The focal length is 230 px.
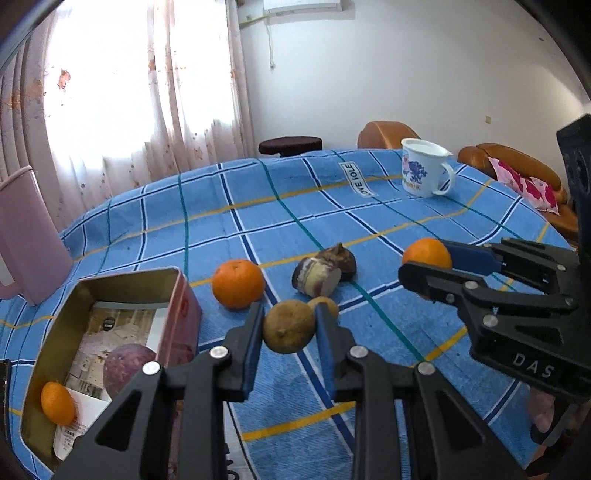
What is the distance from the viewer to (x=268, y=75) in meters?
1.894

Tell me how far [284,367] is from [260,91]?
2660mm

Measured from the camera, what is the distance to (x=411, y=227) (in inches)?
10.95

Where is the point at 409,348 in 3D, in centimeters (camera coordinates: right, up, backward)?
(9.3, -7.5, -14.6)

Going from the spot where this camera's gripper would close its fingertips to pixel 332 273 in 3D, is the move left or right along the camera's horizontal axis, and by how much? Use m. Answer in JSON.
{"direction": "right", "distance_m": 0.037}

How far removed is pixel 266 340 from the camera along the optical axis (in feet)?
0.341

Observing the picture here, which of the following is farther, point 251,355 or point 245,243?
point 245,243

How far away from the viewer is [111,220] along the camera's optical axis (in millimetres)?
318

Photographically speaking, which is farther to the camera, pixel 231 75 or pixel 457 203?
pixel 231 75

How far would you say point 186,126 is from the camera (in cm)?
128.3

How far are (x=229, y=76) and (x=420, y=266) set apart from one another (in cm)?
236.2

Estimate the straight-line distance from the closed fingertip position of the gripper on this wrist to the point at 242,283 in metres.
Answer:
0.066

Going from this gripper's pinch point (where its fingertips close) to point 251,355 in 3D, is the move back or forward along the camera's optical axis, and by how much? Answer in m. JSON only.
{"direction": "back", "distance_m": 0.050}

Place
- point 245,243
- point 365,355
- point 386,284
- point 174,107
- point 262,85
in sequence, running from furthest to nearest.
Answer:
point 262,85
point 174,107
point 245,243
point 386,284
point 365,355

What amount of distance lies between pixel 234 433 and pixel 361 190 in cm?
40.4

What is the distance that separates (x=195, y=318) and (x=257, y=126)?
256.3 cm

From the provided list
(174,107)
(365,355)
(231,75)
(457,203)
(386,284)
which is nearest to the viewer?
(365,355)

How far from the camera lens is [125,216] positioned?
1.065ft

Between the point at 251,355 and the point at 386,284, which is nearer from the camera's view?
the point at 251,355

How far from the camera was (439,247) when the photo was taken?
12.1 cm

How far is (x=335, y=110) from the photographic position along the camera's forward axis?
6.645ft

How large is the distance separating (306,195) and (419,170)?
217 mm

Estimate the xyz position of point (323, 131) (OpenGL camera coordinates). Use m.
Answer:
(0.373, 1.314, -2.185)

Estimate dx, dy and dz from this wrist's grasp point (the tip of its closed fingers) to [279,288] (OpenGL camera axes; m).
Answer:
(-0.009, 0.001, -0.082)

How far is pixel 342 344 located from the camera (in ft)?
0.278

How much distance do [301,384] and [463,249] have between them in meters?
0.142

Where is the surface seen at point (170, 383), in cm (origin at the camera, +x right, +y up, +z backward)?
(-4.2, -4.7, -6.3)
